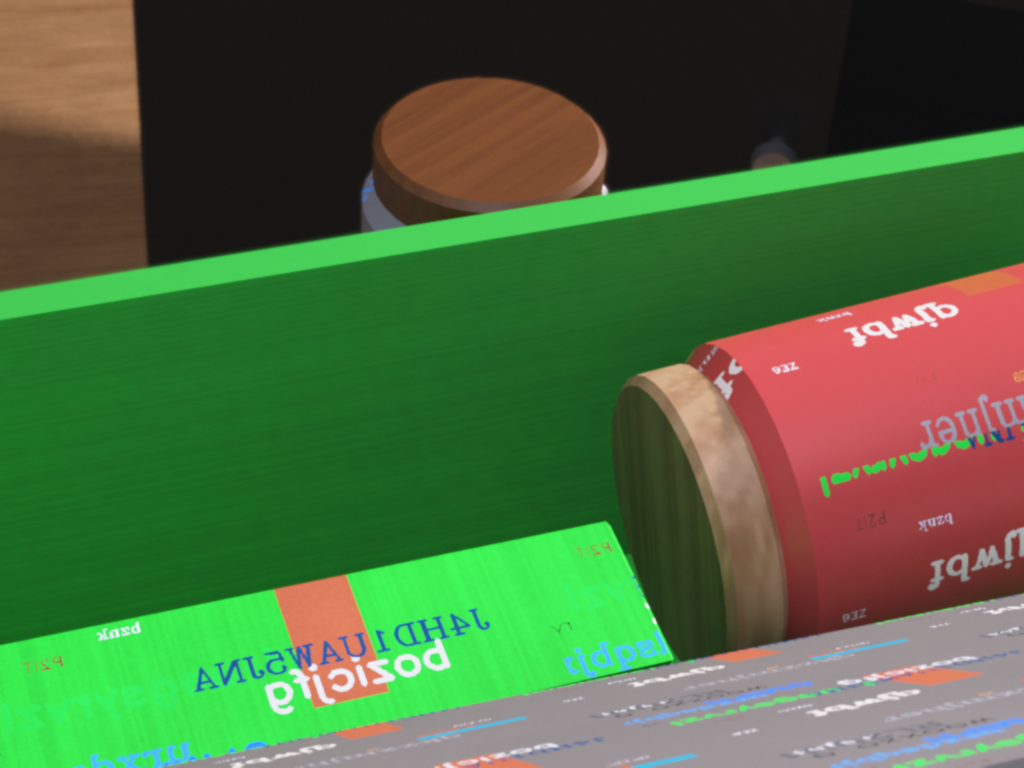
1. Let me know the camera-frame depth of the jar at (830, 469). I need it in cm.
Close to 50.7cm.
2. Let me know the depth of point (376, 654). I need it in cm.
Close to 46.9cm.
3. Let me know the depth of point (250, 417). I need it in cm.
Close to 55.3cm.
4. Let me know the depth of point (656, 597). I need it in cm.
Close to 56.1cm.
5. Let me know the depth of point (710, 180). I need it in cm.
Close to 56.5cm.
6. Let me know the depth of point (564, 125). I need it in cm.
Close to 60.0cm.
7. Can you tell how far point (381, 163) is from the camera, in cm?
It's about 58.5cm away.
